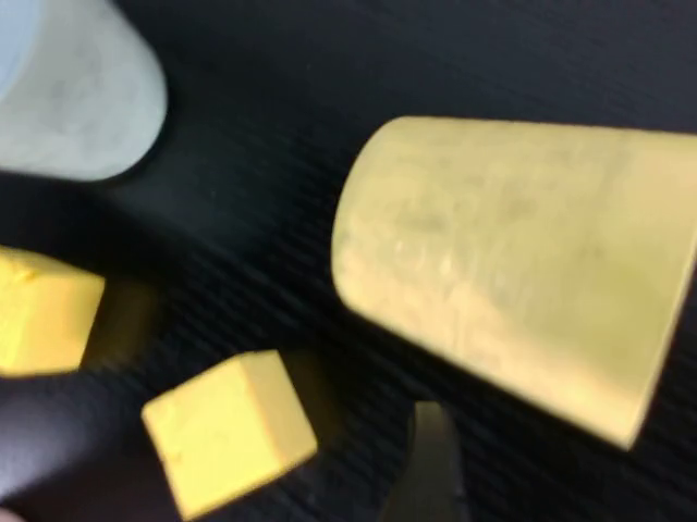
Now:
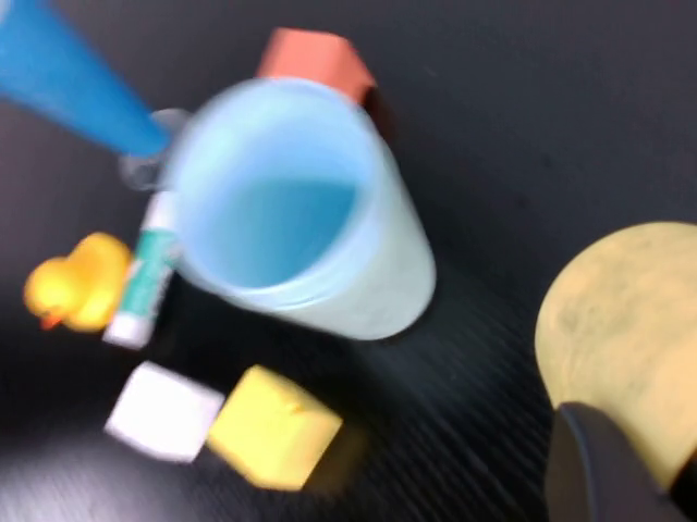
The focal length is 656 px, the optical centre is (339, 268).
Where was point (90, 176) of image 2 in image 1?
out of view
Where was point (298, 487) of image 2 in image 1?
[74, 367]
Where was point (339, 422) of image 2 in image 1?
[100, 284]
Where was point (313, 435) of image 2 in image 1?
[63, 304]
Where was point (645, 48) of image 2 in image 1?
out of view
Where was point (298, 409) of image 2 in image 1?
[32, 276]
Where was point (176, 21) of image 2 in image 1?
out of view
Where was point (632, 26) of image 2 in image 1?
out of view
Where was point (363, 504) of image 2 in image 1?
[153, 361]
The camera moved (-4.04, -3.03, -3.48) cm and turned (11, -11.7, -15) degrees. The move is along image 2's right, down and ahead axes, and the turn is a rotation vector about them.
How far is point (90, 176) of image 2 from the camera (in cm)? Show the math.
Match in image 1: out of view, so can't triangulate
Estimated depth: about 41.2 cm
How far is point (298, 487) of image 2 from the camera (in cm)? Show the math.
Match in image 1: (74, 367)
Lens distortion: small
Without the rotation = (74, 367) rotated by (-11, 11.7, 15) degrees = (180, 435)
Parallax in x = 180 - 298 = -118 px
Pixels from centre = 180 - 339 = -159 px
Depth = (focal length * move right - pixels from centre * move ahead) / parallax = (656 * (-4.04) - (-159) * (-3.48)) / (-118) = (-2650.24 - 553.32) / (-118) = -3203.56 / (-118) = 27.1 cm
